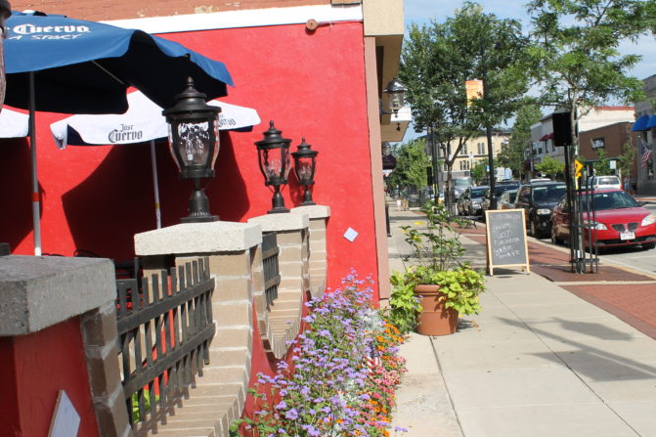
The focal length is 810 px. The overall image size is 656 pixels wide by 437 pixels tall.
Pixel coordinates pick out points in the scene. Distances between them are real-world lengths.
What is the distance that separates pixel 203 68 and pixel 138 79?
1.23 m

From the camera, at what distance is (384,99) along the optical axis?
1949 cm

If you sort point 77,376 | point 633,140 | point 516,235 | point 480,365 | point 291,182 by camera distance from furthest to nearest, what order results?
point 633,140, point 516,235, point 291,182, point 480,365, point 77,376

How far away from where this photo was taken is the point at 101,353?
7.65ft

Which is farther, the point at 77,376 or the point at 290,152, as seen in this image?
the point at 290,152

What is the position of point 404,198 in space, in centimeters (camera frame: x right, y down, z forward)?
(591, -151, 6274)

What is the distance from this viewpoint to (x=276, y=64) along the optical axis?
30.6ft

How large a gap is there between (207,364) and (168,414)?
652 mm

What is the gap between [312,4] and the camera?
362 inches

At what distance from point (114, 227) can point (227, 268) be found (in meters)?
5.71

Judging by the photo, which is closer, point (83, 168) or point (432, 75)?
point (83, 168)

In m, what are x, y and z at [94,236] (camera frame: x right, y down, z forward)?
(-2.68, 0.20, 9.61)

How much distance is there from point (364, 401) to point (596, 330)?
505 centimetres

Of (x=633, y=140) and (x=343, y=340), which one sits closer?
(x=343, y=340)

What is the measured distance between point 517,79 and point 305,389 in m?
18.9

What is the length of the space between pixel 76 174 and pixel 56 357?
7.82 metres

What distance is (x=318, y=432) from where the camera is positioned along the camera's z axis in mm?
4053

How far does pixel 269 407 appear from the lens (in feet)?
14.6

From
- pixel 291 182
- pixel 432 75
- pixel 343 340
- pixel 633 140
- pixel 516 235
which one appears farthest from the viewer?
pixel 633 140

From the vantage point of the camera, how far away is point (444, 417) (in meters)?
6.22

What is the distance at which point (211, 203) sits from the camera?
9.49m

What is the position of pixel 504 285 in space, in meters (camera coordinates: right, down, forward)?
(2.98, 1.14, 13.52)

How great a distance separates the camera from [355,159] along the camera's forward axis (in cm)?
932
